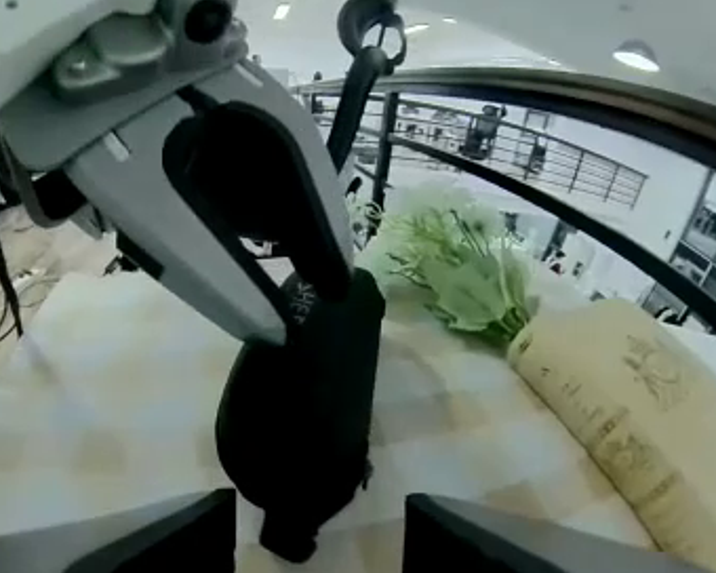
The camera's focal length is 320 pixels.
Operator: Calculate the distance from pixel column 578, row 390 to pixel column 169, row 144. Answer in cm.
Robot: 24.3 cm.
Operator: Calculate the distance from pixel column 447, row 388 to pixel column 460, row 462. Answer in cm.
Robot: 5.5 cm.
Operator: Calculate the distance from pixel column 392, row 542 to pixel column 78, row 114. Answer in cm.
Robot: 20.0 cm.
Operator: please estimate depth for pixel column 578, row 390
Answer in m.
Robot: 0.175 m.
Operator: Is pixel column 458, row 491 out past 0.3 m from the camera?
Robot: No.
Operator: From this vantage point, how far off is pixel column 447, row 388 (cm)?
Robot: 20.5 cm.
